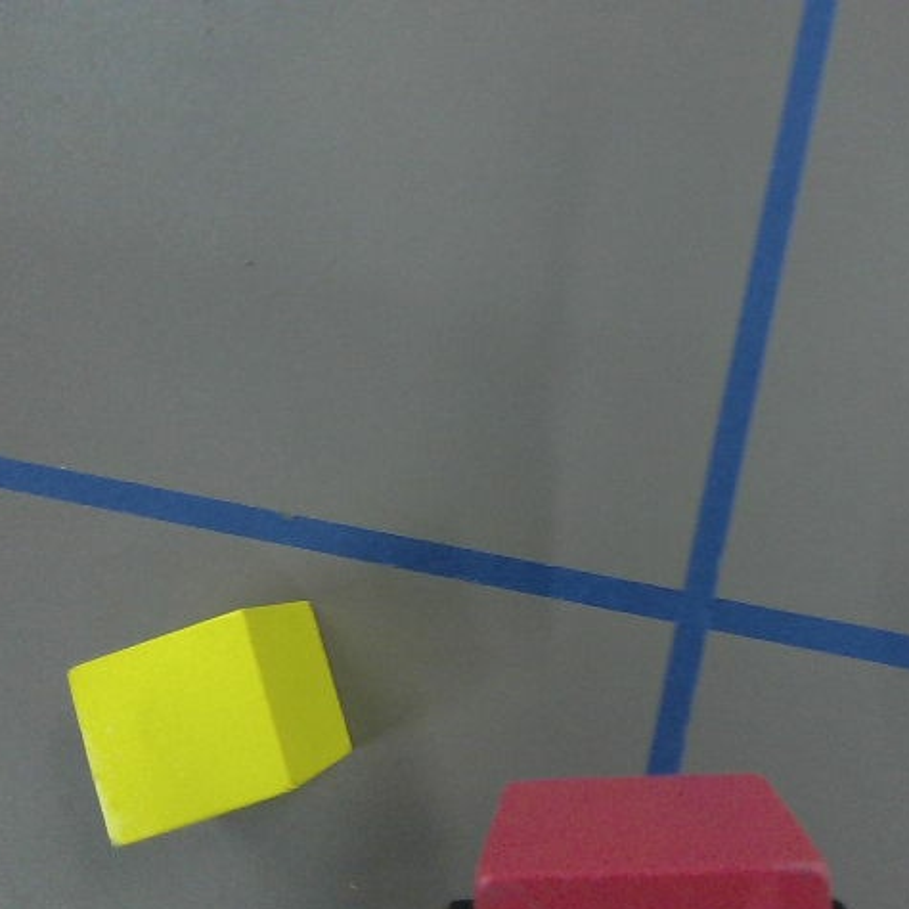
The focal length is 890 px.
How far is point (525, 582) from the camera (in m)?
0.27
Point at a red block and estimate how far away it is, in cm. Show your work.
Position in the image: (665, 846)
Endpoints: (485, 846), (814, 846)
Apparent size = 814 - 485 = 329 px
Physical size ≈ 5.0 cm
Distance = focal length × physical size / apparent size = 890 × 5.0 / 329 = 13.5 cm
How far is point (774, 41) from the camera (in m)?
0.28
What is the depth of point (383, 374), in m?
0.28
